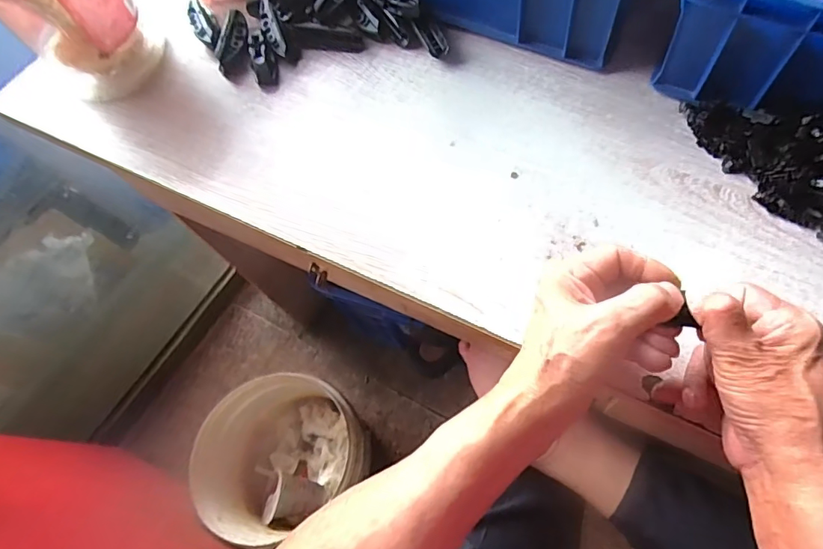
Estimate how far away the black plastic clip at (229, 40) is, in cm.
47.8
